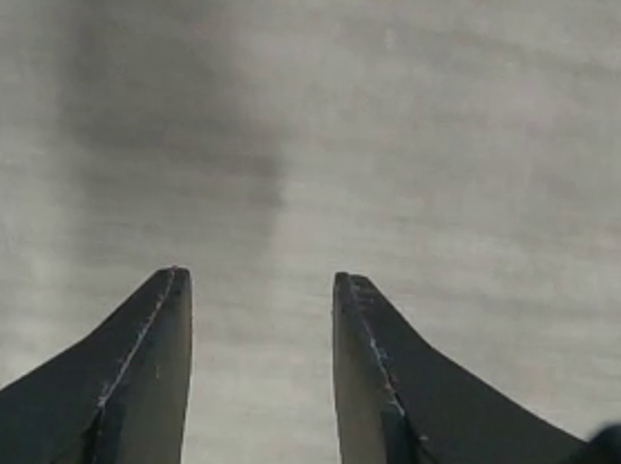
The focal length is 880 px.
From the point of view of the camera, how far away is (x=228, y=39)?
0.559ft

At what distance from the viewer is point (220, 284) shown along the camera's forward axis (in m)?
0.187

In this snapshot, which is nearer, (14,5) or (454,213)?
(14,5)

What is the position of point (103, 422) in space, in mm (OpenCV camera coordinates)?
(-20, 18, 83)

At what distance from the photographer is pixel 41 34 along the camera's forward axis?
0.163m

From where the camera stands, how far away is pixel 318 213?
7.35 inches

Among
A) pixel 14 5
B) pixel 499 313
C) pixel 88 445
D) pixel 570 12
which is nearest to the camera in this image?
pixel 88 445

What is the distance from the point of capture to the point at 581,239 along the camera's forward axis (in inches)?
7.96

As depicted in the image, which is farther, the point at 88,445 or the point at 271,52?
the point at 271,52

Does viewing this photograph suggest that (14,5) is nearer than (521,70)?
Yes

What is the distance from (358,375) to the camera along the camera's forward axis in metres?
0.106

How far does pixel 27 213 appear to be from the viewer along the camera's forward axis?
0.174 metres

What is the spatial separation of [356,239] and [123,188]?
5.1 cm

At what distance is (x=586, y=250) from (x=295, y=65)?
0.081m

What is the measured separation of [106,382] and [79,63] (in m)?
0.090

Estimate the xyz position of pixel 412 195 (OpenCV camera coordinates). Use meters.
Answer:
(0.022, -0.008, 0.190)

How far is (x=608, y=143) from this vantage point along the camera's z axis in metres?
0.195

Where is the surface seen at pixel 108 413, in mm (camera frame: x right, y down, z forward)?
(-20, 17, 84)

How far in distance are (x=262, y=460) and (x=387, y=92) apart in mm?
89

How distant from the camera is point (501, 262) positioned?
7.86 inches

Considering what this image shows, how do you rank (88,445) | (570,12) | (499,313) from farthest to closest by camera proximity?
(499,313) > (570,12) > (88,445)

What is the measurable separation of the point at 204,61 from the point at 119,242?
0.135ft

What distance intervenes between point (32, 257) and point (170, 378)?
0.229 feet
